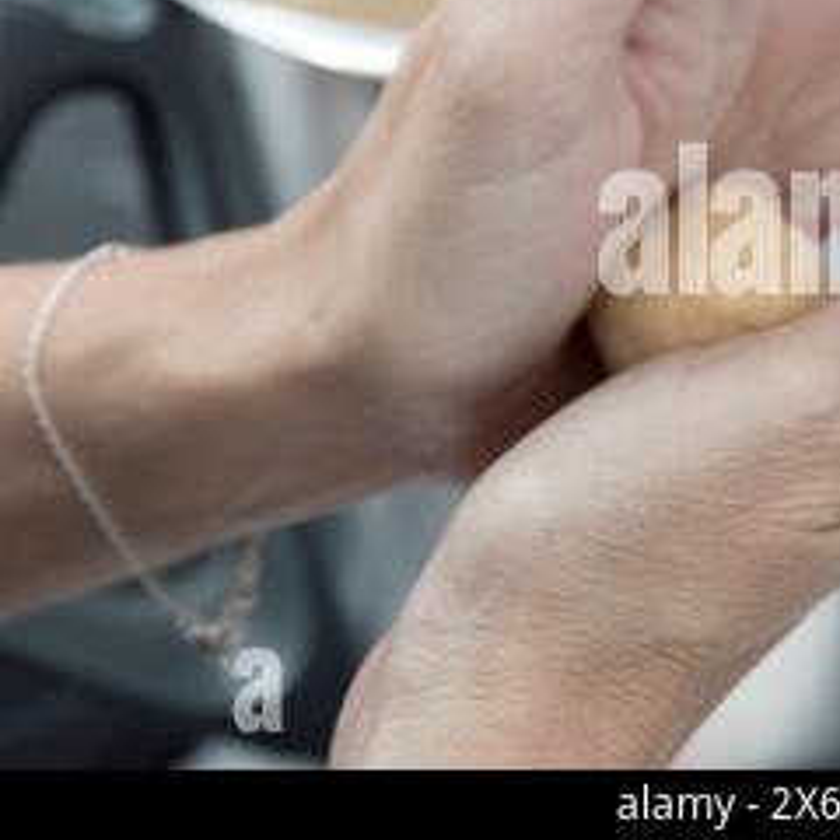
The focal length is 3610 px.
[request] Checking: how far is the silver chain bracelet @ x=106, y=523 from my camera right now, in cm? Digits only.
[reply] 60.8
